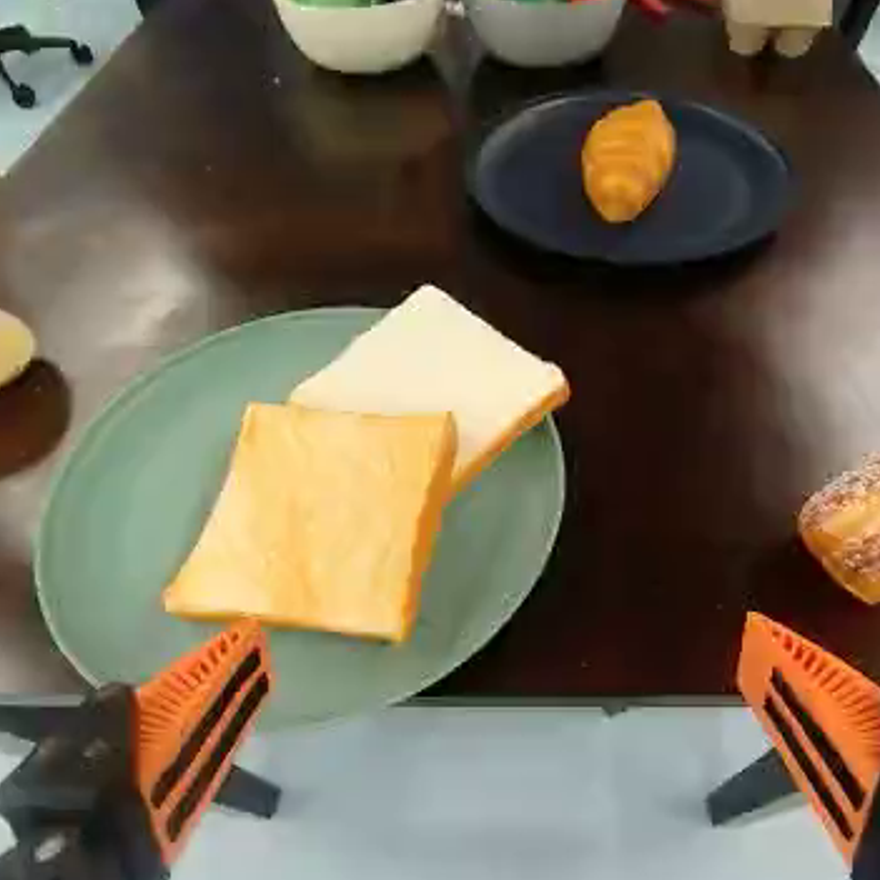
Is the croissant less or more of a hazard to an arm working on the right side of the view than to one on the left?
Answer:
more
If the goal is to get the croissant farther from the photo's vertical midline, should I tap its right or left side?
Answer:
left
